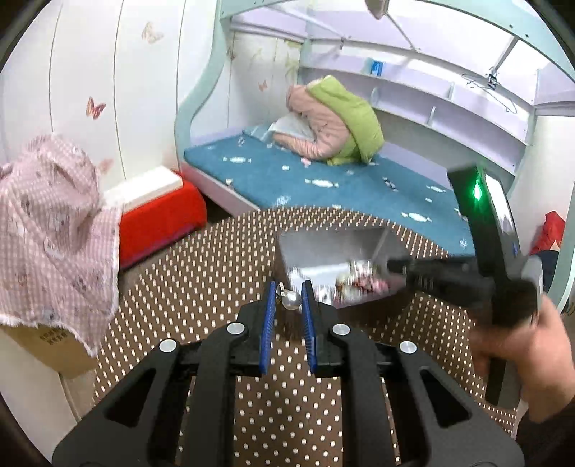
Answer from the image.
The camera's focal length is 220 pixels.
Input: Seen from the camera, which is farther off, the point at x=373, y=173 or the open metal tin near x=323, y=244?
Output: The point at x=373, y=173.
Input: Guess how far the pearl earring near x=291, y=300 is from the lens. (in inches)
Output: Approximately 4.9 in.
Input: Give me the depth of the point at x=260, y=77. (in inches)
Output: Approximately 54.4 in.
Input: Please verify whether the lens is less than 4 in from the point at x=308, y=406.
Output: No.
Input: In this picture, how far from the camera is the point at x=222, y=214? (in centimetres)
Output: Approximately 145.7 cm.
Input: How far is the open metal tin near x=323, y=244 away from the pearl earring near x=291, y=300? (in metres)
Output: Approximately 0.142 m.
